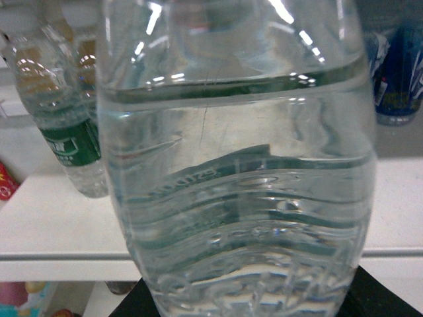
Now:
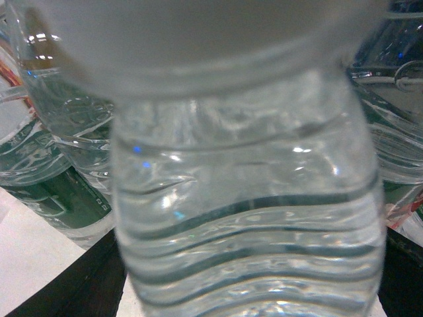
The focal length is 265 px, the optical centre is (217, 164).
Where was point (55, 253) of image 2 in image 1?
[57, 205]
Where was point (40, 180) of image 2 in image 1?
[67, 127]
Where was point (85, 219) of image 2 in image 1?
[87, 159]
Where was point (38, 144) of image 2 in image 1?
[71, 104]
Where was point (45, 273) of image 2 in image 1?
[51, 216]
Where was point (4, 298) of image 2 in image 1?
[23, 231]
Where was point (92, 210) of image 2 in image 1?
[92, 152]
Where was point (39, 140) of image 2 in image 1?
[72, 102]
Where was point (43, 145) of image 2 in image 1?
[73, 105]
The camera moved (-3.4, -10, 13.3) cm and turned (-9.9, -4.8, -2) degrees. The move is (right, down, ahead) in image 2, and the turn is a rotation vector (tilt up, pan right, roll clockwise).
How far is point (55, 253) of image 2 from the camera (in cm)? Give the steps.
In image 1: (57, 205)
Lens distortion: small
Corrected for the turn = (57, 205) rotated by (9.9, 4.8, 2) degrees = (87, 153)
Shift in y = 153 - 253 = -100 px
Pixels from centre = 153 - 164 = -11 px
Depth = (focal length * move down - pixels from centre * move ahead) / shift = (265 * (-10) - (-11) * 13.3) / (-100) = (-2650 - (-146.3)) / (-100) = -2503.7 / (-100) = 25.0 cm
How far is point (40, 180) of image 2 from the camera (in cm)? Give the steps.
In image 1: (67, 127)
Lens distortion: small
Corrected for the turn = (67, 127) rotated by (9.9, 4.8, 2) degrees = (92, 76)
Shift in y = 76 - 180 = -104 px
Pixels from centre = 76 - 164 = -88 px
Depth = (focal length * move down - pixels from centre * move ahead) / shift = (265 * (-10) - (-88) * 13.3) / (-104) = (-2650 - (-1170.4)) / (-104) = -1479.6 / (-104) = 14.2 cm
